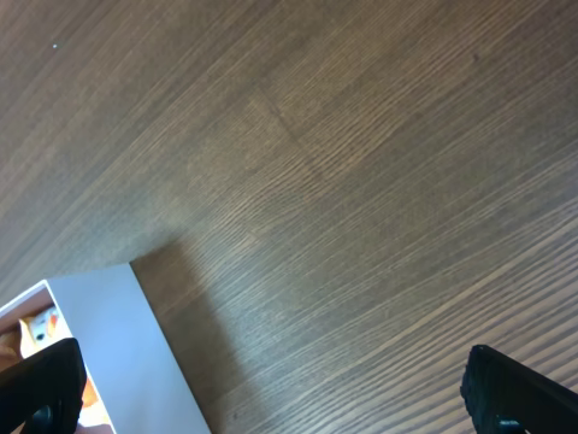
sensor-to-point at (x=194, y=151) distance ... 342mm
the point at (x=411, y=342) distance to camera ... 293mm
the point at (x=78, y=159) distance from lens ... 379mm
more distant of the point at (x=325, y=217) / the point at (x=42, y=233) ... the point at (x=42, y=233)
